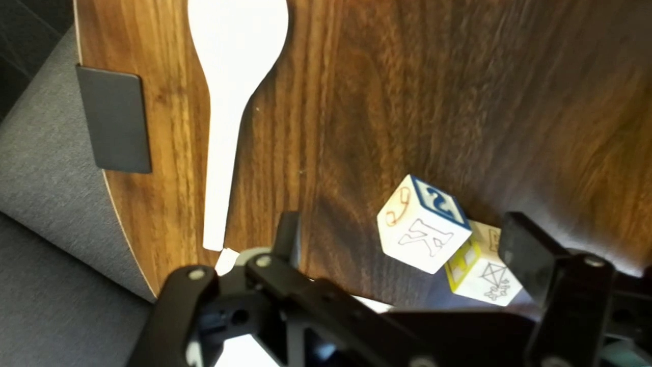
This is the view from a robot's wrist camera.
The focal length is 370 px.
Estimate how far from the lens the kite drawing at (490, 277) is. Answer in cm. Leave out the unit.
18.3
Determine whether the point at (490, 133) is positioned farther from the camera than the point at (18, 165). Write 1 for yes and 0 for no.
0
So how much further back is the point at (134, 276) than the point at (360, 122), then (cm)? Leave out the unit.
90.4
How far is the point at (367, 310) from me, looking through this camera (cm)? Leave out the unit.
8.7
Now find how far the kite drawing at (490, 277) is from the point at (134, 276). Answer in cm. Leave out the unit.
112.0
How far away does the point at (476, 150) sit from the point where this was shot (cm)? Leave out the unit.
18.0
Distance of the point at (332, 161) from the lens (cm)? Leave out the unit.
18.4
